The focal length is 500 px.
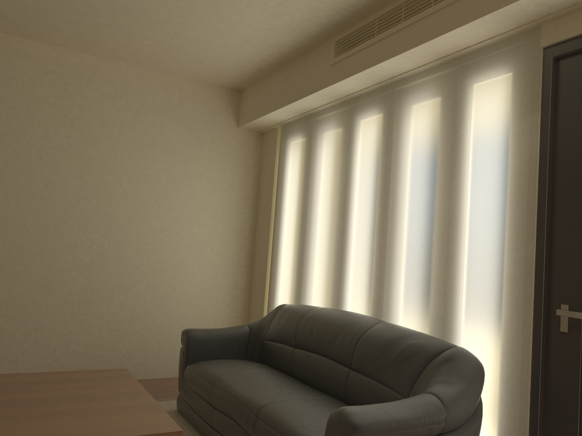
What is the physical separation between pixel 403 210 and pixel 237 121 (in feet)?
8.43

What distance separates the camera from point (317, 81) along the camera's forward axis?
13.3ft

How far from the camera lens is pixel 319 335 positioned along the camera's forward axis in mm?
3417

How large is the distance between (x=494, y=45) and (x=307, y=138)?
6.66ft

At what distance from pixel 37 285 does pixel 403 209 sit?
10.5 feet

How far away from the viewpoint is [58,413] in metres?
2.33

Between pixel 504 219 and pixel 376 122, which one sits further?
pixel 376 122

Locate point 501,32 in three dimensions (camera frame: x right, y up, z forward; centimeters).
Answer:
(117, 103, 279)

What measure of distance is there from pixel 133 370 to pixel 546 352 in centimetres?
367

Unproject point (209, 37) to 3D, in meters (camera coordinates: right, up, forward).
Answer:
(-0.66, 1.47, 4.10)

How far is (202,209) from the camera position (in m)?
5.17

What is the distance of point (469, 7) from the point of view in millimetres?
2722

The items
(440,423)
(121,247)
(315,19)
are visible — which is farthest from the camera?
(121,247)

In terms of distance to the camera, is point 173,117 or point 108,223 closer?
point 108,223

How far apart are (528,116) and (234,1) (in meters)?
2.07

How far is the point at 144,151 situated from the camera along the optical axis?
16.0 ft

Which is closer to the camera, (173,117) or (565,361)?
(565,361)

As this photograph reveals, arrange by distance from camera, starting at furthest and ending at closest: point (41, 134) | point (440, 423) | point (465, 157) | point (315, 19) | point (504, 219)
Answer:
point (41, 134)
point (315, 19)
point (465, 157)
point (504, 219)
point (440, 423)

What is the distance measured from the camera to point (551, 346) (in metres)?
2.47

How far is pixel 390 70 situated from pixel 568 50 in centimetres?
119

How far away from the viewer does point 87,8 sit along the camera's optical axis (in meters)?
3.74

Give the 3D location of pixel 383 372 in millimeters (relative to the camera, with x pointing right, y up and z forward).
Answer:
(518, -864, 2811)

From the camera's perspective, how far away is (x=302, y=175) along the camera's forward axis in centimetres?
466
